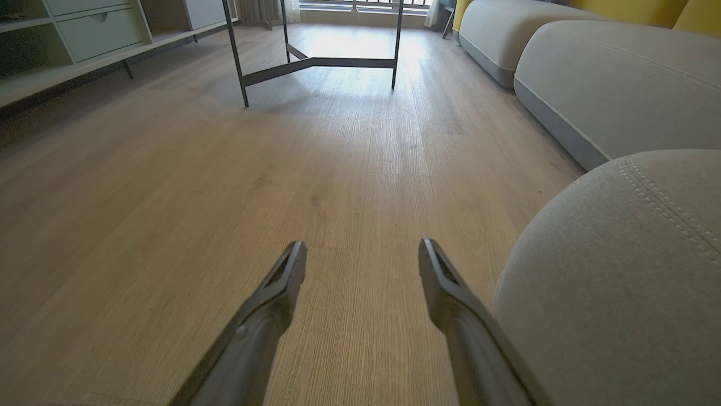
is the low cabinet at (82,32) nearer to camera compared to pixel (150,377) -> no
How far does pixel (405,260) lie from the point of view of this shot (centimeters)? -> 55.8cm
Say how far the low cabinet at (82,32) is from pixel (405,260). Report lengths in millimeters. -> 1436mm
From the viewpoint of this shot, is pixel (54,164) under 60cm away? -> no
